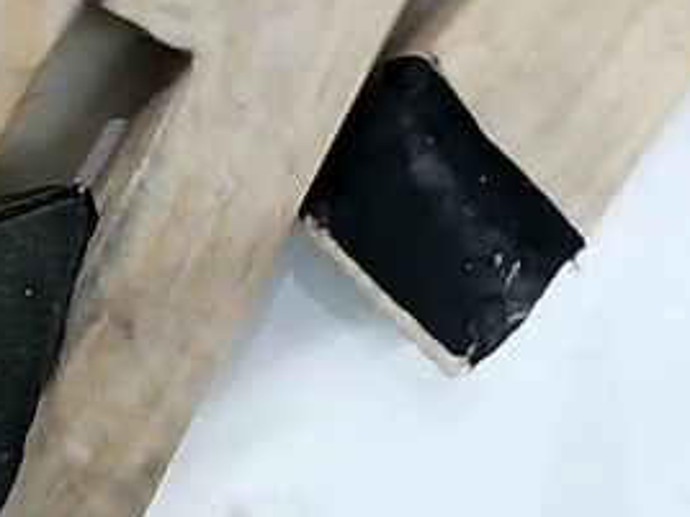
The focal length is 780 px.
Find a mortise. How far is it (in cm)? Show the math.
Location: (96, 42)
Edge pixels: (26, 91), (116, 151)
Span in the image = √((116 − 26)² + (151 − 91)²) = 108 px
True span ≈ 1.4 cm
Distance from the camera = focal length × true span / span in the image = 780 × 1.4 / 108 = 10.1 cm
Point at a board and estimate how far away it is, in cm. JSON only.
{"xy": [485, 150], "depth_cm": 10.9}
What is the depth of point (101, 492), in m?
0.093
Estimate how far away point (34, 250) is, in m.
0.084
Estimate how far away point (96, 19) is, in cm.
9.1
